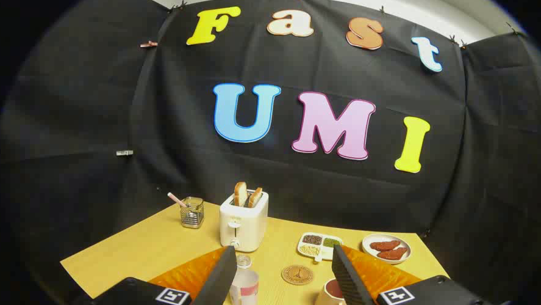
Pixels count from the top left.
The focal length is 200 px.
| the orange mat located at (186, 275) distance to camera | 9cm |
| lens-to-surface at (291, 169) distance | 86cm |
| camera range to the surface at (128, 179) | 93cm |
